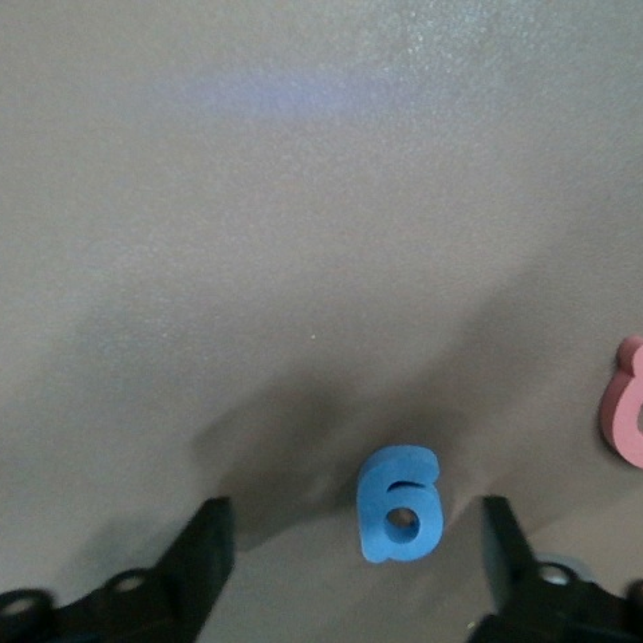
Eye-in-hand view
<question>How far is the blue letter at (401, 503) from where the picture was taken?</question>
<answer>About 14.3 cm</answer>
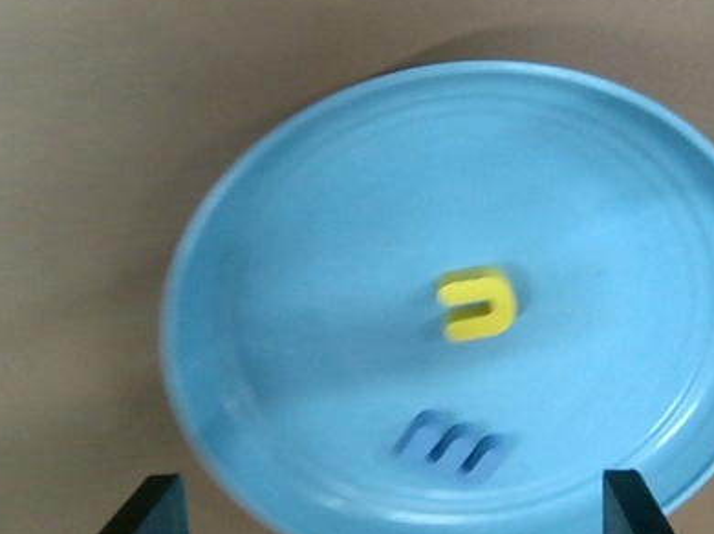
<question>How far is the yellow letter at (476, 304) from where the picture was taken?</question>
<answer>About 24.1 cm</answer>
